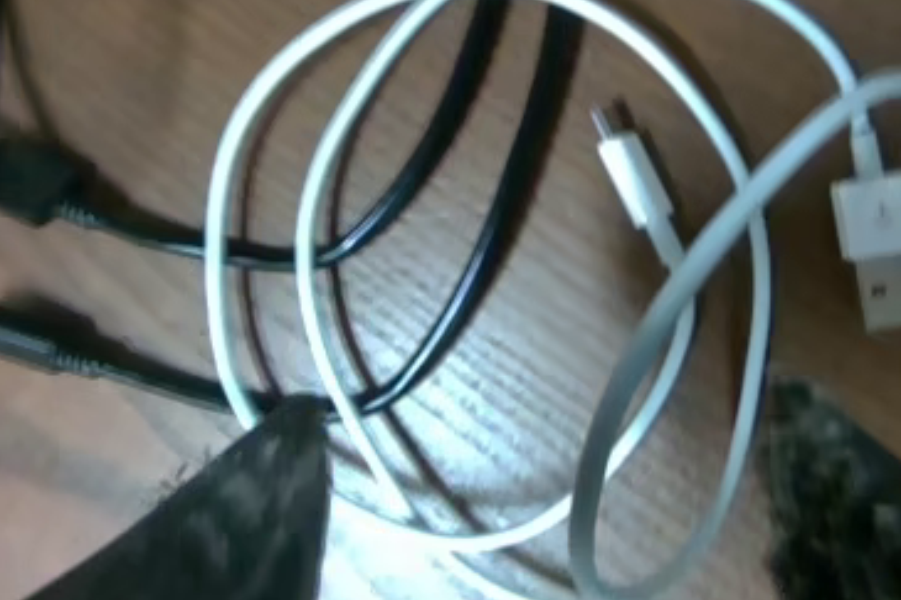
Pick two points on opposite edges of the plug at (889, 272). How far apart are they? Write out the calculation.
Physical size ≈ 2.7 cm
Edge pixels: (872, 177), (899, 327)
Size in pixels = √((899 − 872)² + (327 − 177)²) = 152 px
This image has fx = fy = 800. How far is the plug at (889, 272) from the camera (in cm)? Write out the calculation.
Depth = focal length × physical size / size in pixels = 800 × 2.7 / 152 = 14.2 cm
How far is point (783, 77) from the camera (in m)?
0.15
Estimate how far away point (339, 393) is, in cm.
16.1
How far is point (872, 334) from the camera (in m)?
0.14
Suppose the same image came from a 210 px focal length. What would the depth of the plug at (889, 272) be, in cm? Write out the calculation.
Depth = focal length × physical size / size in pixels = 210 × 2.7 / 152 = 3.7 cm
